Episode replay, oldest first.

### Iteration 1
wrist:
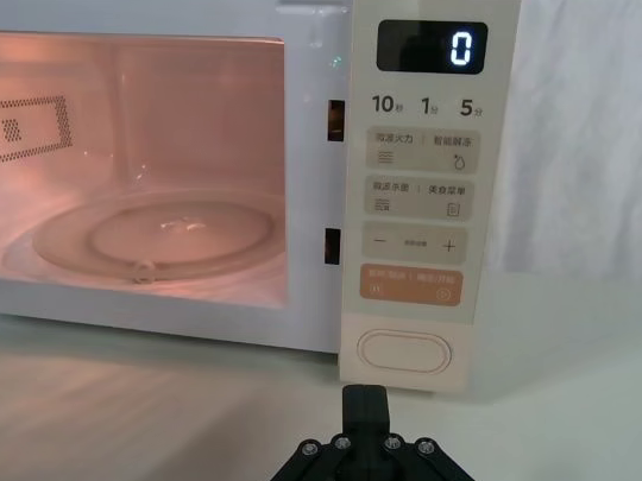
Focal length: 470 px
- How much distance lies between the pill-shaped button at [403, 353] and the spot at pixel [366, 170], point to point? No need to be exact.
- 117 millimeters
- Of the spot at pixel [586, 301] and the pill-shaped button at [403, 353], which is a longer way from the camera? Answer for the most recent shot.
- The spot at pixel [586, 301]

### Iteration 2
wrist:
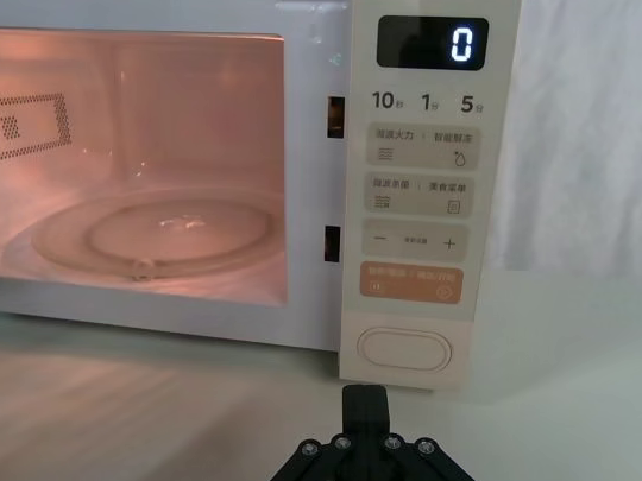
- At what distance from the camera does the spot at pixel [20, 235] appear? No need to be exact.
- 423 millimeters

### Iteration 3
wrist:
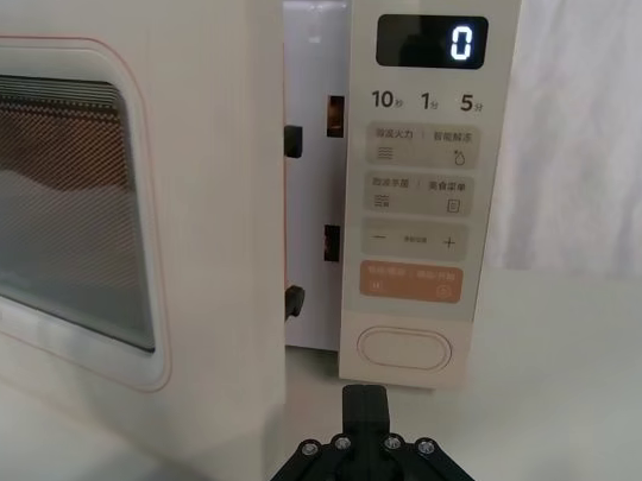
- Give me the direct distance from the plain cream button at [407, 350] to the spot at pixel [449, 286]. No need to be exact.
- 51 millimeters
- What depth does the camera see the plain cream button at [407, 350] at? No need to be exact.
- 288 millimeters
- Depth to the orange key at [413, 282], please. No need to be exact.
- 270 millimeters

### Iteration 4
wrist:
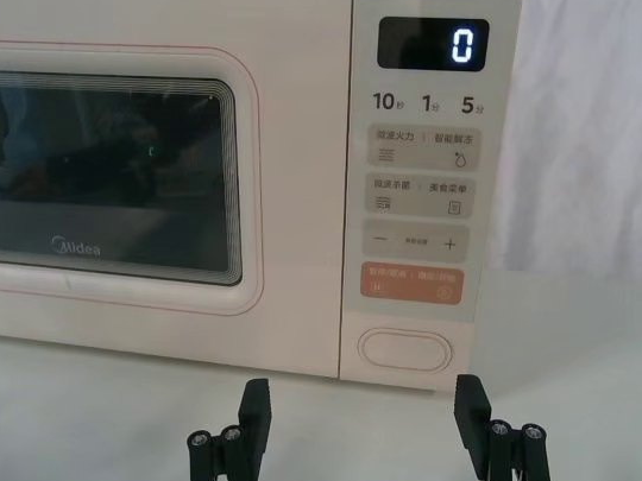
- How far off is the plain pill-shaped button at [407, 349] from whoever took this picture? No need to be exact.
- 288 millimeters
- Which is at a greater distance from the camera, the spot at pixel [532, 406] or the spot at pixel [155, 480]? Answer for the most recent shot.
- The spot at pixel [532, 406]
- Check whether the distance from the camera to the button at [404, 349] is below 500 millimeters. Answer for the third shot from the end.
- Yep
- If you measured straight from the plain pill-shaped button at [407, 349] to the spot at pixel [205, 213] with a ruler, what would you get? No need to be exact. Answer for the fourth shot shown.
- 149 millimeters
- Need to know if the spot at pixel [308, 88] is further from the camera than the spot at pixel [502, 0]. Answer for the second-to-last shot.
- Yep
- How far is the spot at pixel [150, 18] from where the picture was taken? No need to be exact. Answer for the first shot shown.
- 245 millimeters
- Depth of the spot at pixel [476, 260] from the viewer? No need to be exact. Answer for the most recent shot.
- 259 millimeters
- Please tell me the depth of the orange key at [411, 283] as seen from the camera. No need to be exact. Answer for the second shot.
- 270 millimeters
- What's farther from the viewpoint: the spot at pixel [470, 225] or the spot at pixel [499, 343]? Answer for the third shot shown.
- The spot at pixel [499, 343]
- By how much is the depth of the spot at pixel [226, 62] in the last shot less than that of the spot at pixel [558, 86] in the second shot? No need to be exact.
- 257 millimeters
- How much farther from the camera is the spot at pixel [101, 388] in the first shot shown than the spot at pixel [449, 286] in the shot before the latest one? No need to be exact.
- 47 millimeters
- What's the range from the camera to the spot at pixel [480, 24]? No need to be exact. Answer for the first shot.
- 216 millimeters
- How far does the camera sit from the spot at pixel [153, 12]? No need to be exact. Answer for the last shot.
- 243 millimeters
